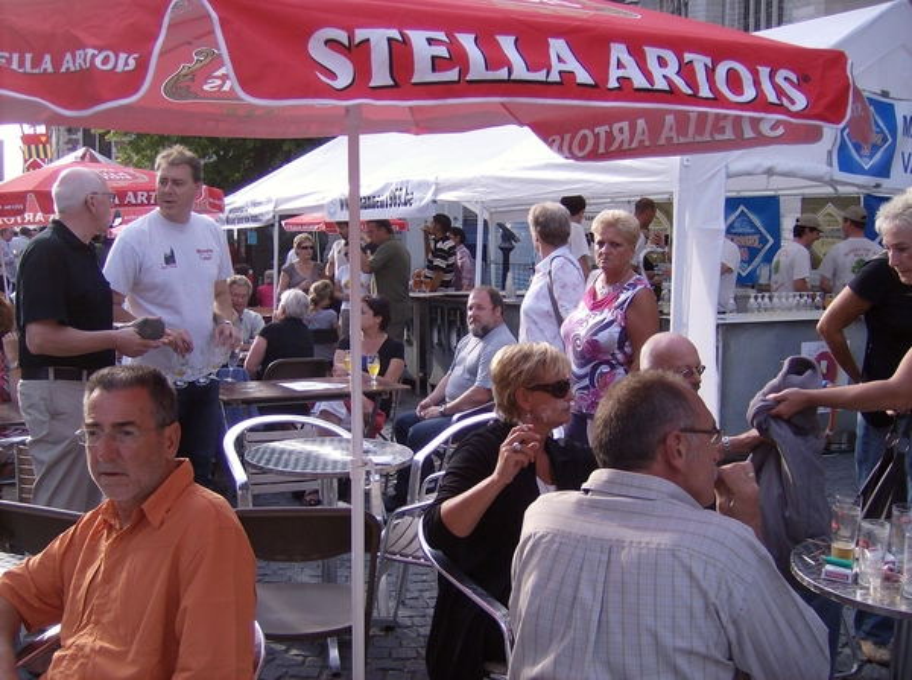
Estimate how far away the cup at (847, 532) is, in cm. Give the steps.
Endpoints: (846, 497), (837, 557)
True span ≈ 14.9 cm
Span in pixels = √((846 − 837)² + (557 − 497)²) = 61 px
Focal length ≈ 950 px
Depth = focal length × true span / span in pixels = 950 × 14.9 / 61 = 232.0 cm
